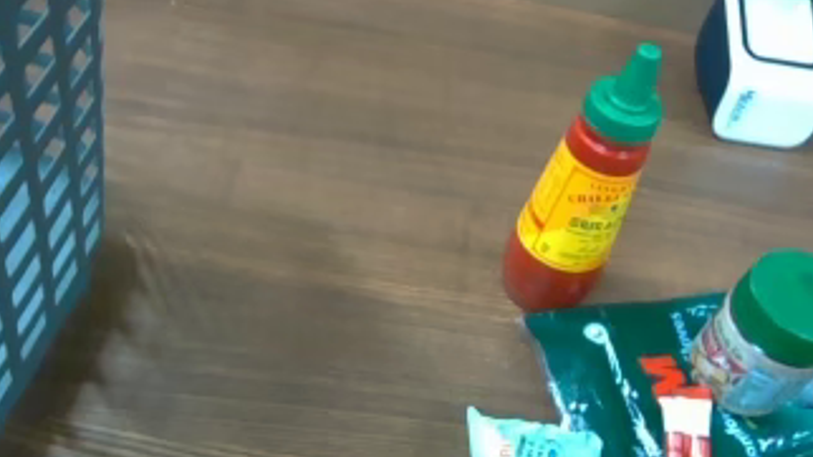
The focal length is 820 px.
Q: Please compute the straight-line distance between the yellow label at [569, 223] and the green pouch at [614, 347]. [m]
A: 0.087
Q: Estimate the yellow label's real width, not how big it looks in the image. [m]
A: 0.054
Q: Depth estimate for the green pouch, please. [m]
A: 0.505
